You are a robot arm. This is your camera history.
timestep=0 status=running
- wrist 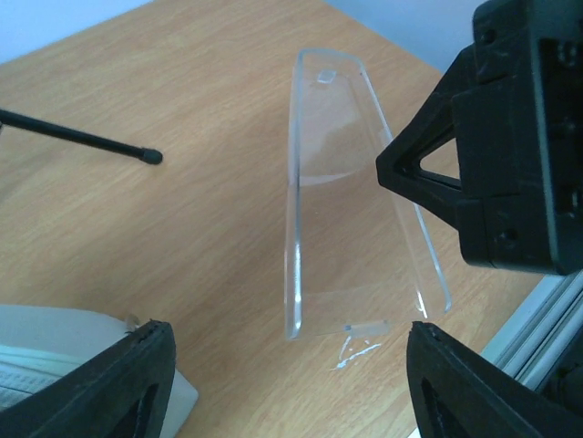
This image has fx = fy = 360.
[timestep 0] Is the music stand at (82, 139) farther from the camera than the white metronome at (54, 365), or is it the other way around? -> music stand
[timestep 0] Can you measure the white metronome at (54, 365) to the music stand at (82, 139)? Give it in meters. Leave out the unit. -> 0.244
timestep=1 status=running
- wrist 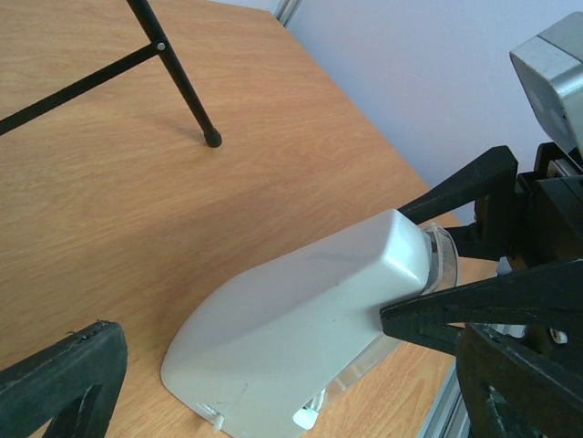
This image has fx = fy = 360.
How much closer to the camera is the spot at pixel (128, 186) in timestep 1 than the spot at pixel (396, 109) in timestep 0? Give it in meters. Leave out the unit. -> 0.130
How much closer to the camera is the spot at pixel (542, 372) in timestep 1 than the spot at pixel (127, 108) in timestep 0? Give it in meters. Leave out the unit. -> 0.411
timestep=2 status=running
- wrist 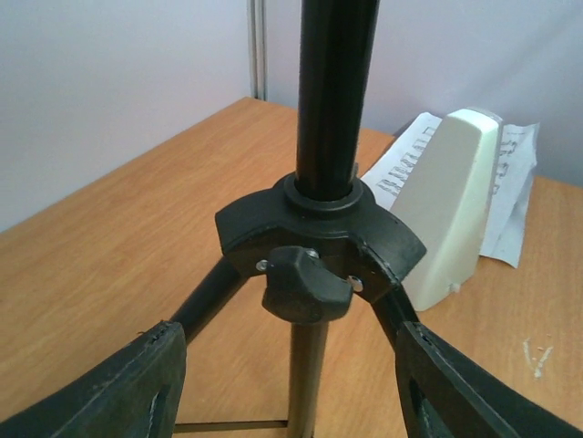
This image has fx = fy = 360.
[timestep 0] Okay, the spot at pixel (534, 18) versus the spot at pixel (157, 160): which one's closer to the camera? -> spot at pixel (534, 18)
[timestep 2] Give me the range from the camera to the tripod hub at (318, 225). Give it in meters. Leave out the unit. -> 0.107
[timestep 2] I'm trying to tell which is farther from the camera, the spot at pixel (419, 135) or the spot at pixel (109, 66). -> spot at pixel (419, 135)
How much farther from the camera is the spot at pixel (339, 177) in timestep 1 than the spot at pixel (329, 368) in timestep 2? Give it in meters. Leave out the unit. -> 0.199
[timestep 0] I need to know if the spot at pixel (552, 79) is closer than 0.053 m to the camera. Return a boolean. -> False
